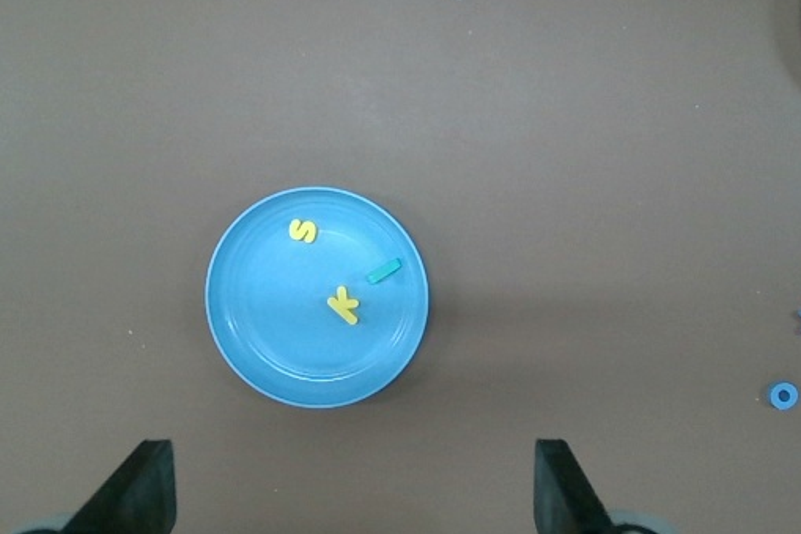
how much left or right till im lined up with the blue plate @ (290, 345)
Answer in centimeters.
9 centimeters to the left.

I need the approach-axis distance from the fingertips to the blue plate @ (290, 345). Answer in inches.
Approximately 15 inches.

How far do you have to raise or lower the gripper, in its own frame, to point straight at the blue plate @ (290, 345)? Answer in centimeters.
8 centimeters down.

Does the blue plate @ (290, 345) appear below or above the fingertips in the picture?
Above.

